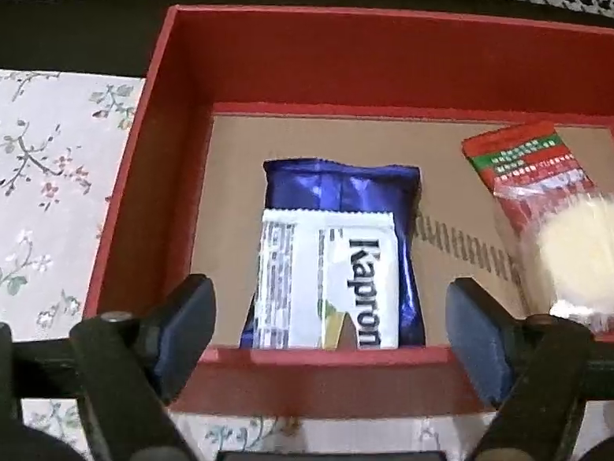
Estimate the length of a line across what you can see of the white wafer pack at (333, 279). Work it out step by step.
Physical size ≈ 5.8 cm
Edge pixels: (257, 278), (399, 280)
Apparent size = √((399 − 257)² + (280 − 278)²) = 142 px
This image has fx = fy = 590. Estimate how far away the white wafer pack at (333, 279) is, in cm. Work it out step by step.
Distance from the camera = focal length × physical size ÷ apparent size = 590 × 5.8 ÷ 142 = 24.1 cm
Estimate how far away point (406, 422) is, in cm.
23.0
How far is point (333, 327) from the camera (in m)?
0.228
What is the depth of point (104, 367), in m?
0.082
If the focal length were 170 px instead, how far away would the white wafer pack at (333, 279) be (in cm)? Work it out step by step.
Distance from the camera = focal length × physical size ÷ apparent size = 170 × 5.8 ÷ 142 = 6.9 cm
